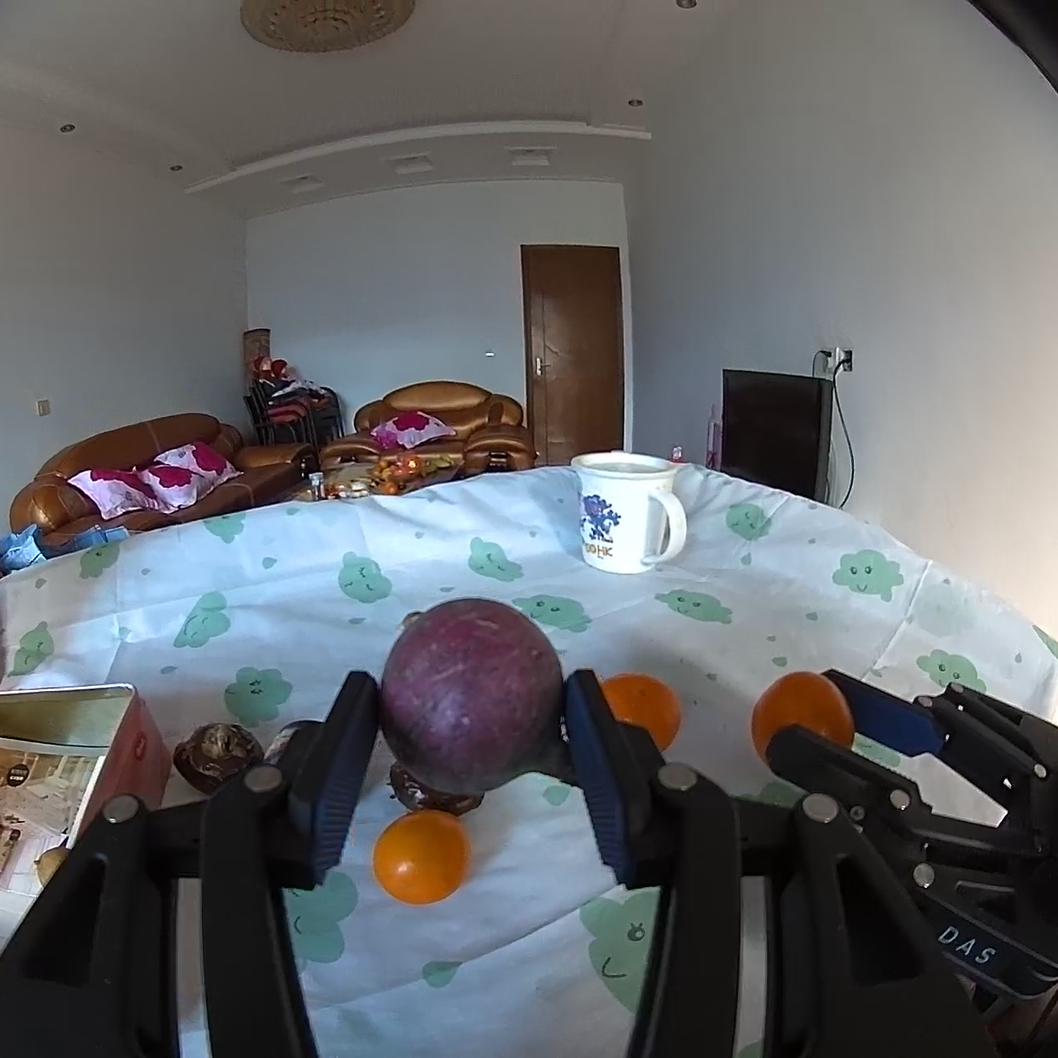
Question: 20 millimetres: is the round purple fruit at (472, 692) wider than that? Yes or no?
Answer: Yes.

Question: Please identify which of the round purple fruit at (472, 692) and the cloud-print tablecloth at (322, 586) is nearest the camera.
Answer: round purple fruit

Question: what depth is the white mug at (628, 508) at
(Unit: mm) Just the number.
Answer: 412

